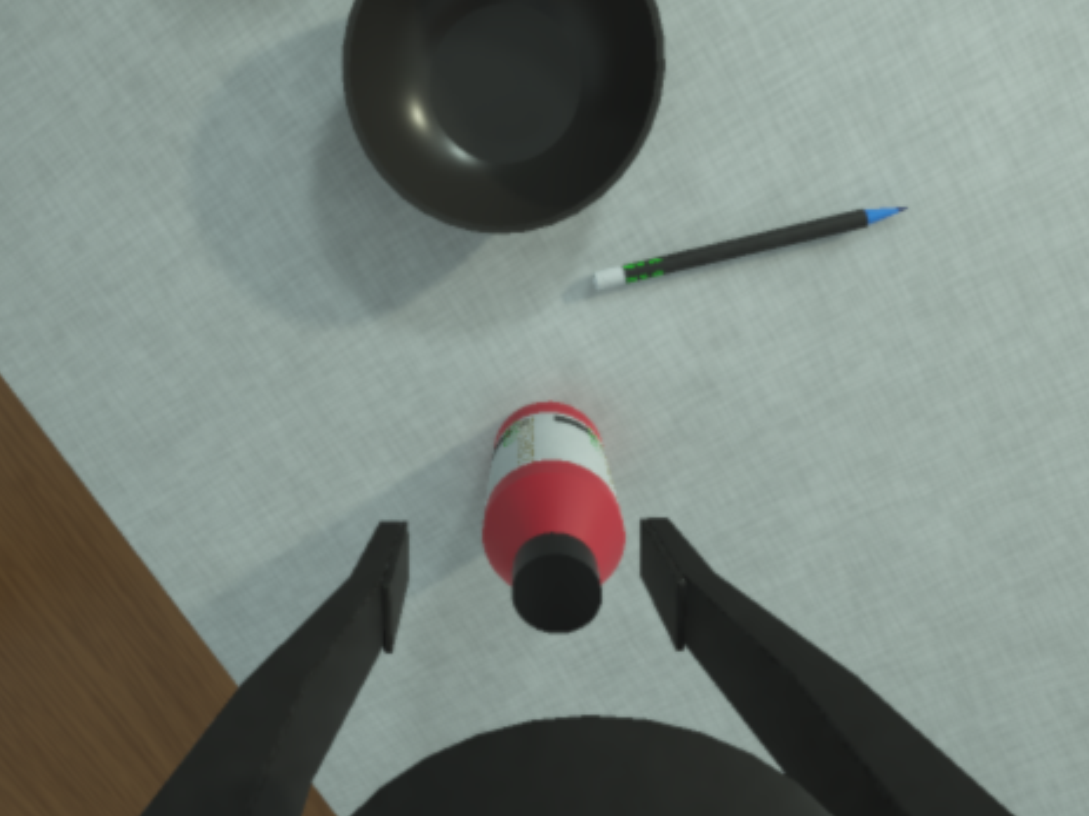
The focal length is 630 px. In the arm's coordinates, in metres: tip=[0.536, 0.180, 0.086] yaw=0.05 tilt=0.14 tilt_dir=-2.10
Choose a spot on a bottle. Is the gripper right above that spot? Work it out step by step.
Bottle: at (551, 516)
Going straight down, the gripper lands at: (527, 381)
Error right in the picture ~ 0.009 m
Error up in the picture ~ -0.019 m
Picture right, in the arm's axes = (cos(yaw), sin(yaw)) = (cos(0.05), sin(0.05)) = (0.999, 0.050)
Picture up, in the arm's axes = (-sin(yaw), cos(yaw)) = (-0.050, 0.999)
Move = error right * picture right + error up * picture up = 0.009 * (0.999, 0.050) + (-0.019) * (-0.050, 0.999) = (0.010, -0.019) m
New position = tip + move = (0.536, 0.180) + (0.010, -0.019) = (0.546, 0.161) m
Length of the move = sqrt(0.010**2 + (-0.019)**2) = 0.021 m
Lined up (within 0.02 m)? 0.021 >= 0.02, so no
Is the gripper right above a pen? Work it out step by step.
Pen: at (742, 245)
Going straight down, the gripper lands at: (527, 381)
Error right in the picture ~ 0.093 m
Error up in the picture ~ 0.066 m
Picture right, in the arm's axes = (cos(yaw), sin(yaw)) = (cos(0.05), sin(0.05)) = (0.999, 0.050)
Picture up, in the arm's axes = (-sin(yaw), cos(yaw)) = (-0.050, 0.999)
Move = error right * picture right + error up * picture up = 0.093 * (0.999, 0.050) + 0.066 * (-0.050, 0.999) = (0.090, 0.071) m
New position = tip + move = (0.536, 0.180) + (0.090, 0.071) = (0.626, 0.251) m
Length of the move = sqrt(0.090**2 + 0.071**2) = 0.115 m
Lined up (within 0.02 m)? 0.115 >= 0.02, so no
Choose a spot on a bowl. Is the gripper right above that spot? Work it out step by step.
Bowl: at (504, 62)
Going straight down, the gripper lands at: (527, 381)
Error right in the picture ~ -0.011 m
Error up in the picture ~ 0.146 m
Picture right, in the arm's axes = (cos(yaw), sin(yaw)) = (cos(0.05), sin(0.05)) = (0.999, 0.050)
Picture up, in the arm's axes = (-sin(yaw), cos(yaw)) = (-0.050, 0.999)
Move = error right * picture right + error up * picture up = -0.011 * (0.999, 0.050) + 0.146 * (-0.050, 0.999) = (-0.018, 0.145) m
New position = tip + move = (0.536, 0.180) + (-0.018, 0.145) = (0.518, 0.325) m
Length of the move = sqrt((-0.018)**2 + 0.145**2) = 0.146 m
Lined up (within 0.02 m)? 0.146 >= 0.02, so no
